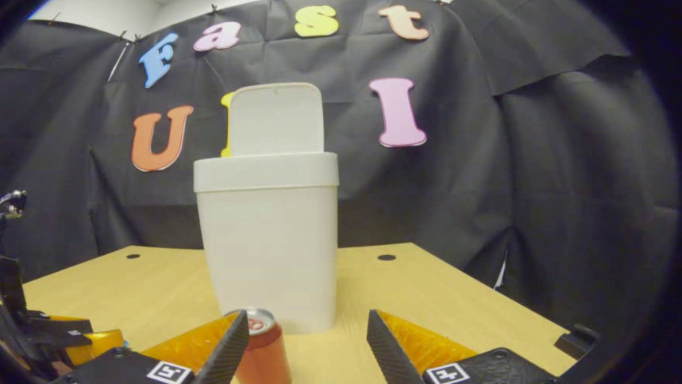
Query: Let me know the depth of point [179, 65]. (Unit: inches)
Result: 31.3 in
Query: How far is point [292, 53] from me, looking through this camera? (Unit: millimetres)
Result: 842 mm
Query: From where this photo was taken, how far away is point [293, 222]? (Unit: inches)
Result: 11.6 in
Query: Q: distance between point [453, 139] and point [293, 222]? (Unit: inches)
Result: 30.0 in
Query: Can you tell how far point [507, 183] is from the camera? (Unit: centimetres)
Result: 77.4 cm
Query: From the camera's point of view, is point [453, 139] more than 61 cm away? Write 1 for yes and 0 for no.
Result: 1
